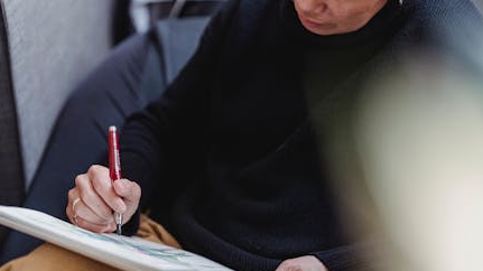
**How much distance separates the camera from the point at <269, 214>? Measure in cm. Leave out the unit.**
133

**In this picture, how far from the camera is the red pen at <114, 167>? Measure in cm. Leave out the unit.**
125

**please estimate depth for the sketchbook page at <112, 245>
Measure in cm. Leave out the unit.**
113

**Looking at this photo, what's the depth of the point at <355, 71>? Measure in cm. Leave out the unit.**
129

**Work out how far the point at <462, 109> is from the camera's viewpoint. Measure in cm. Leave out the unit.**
123

